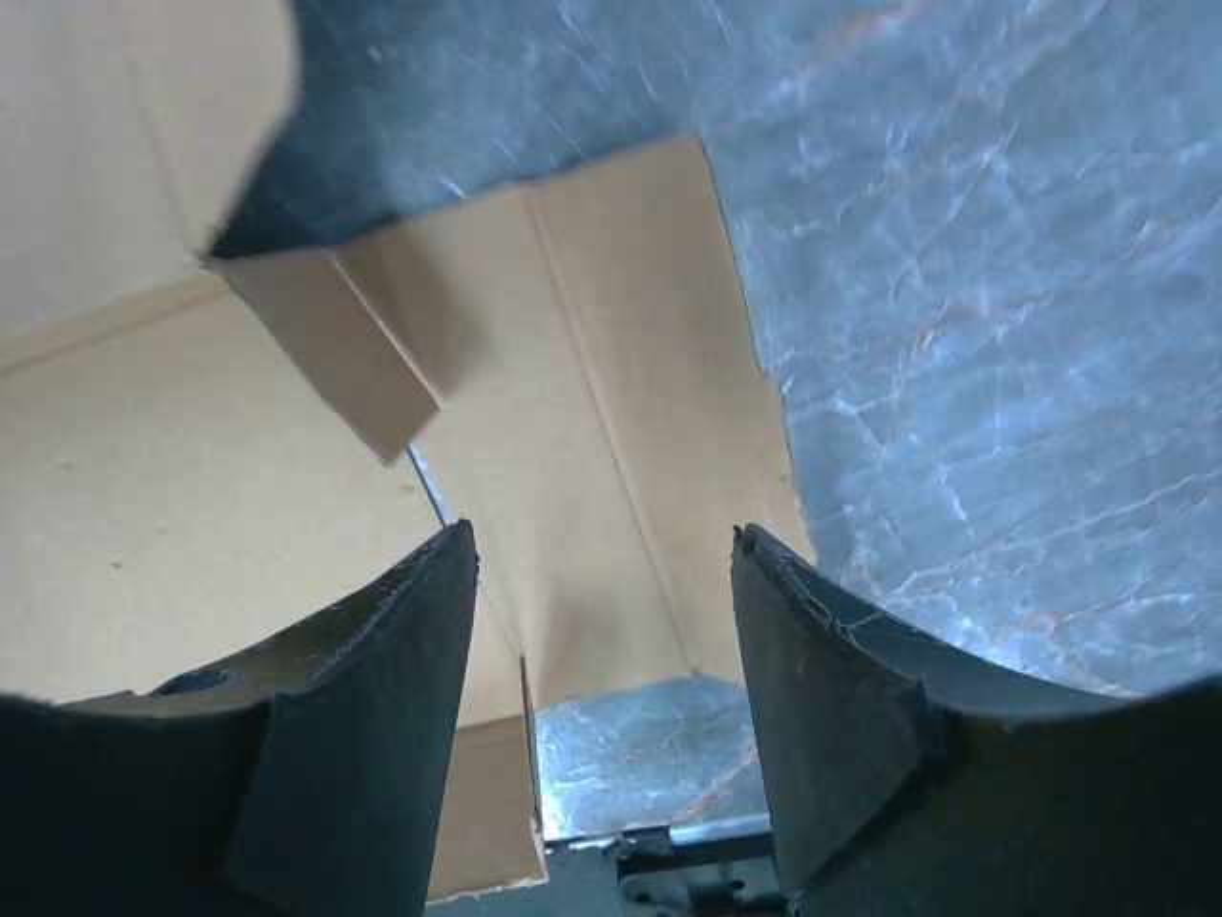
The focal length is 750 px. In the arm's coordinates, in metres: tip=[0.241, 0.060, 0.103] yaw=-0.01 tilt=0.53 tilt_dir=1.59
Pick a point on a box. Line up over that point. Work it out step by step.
Box: pixel (548, 333)
Spot straight below the gripper: (608, 409)
Gap right in the image ≈ -0.018 m
Gap up in the image ≈ 0.025 m
Image right, in the arm's axes = (cos(yaw), sin(yaw)) = (cos(-0.01), sin(-0.01)) = (1.000, -0.010)
Image up, in the arm's axes = (-sin(yaw), cos(yaw)) = (0.010, 1.000)
Move = gap right × image right + gap up × image up = -0.018 × (1.000, -0.010) + 0.025 × (0.010, 1.000) = (-0.018, 0.025) m
Goal = tip + move = (0.241, 0.060) + (-0.018, 0.025) = (0.223, 0.085) m
Distance to move = √((-0.018)² + 0.025²) = 0.031 m
Lined up before the move (within 0.02 m)? 0.031 ≥ 0.02, so no
